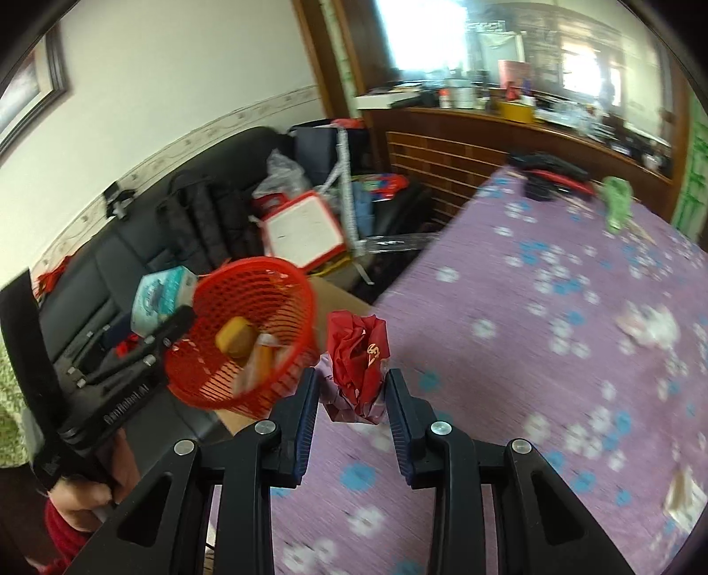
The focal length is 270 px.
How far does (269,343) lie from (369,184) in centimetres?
82.9

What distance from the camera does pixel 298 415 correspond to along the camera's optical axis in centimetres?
8.7

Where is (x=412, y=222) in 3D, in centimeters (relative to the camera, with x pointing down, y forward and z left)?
(-31.3, 96.4, -23.7)

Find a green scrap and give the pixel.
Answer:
(617, 204)

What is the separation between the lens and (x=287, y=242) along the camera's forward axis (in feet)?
2.649

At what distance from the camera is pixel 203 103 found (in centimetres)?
87.0

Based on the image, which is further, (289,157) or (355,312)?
(289,157)

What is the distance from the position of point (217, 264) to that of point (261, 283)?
490 millimetres

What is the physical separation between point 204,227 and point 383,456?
0.766 meters

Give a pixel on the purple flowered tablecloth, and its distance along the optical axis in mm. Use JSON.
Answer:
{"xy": [553, 309], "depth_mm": 241}

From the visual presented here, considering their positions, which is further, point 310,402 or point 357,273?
point 357,273

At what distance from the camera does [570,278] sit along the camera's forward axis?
261mm

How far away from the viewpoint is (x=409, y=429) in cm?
7.6

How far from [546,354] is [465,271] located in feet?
0.455

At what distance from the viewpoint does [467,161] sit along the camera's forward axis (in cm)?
76.2

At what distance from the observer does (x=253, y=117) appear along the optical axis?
3.524ft

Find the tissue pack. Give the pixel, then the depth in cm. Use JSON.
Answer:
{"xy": [161, 296], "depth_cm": 17.1}

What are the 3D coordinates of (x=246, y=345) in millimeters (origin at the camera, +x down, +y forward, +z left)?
(58, 374, 151)

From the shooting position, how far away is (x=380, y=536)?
148 mm

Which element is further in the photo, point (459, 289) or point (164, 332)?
point (459, 289)
